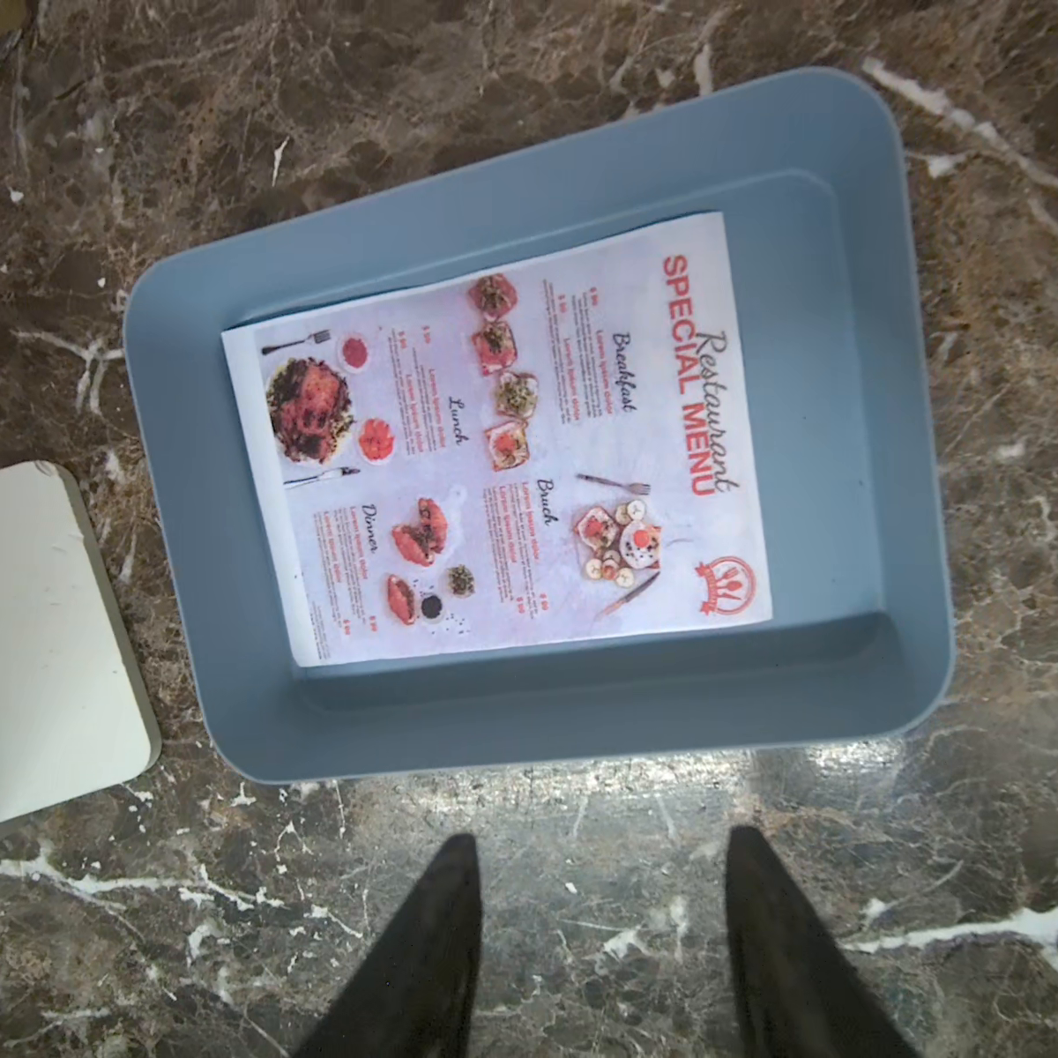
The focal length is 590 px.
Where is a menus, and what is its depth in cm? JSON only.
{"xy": [495, 428], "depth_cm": 23.3}
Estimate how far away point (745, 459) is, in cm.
21.8
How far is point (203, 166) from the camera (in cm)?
25.0
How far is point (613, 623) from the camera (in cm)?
23.3
